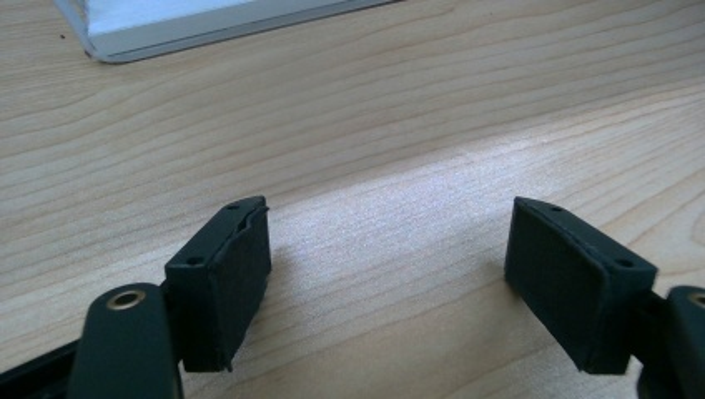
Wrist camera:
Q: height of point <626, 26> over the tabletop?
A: Roughly 0.0cm.
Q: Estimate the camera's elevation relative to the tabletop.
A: Roughly 10.1cm.
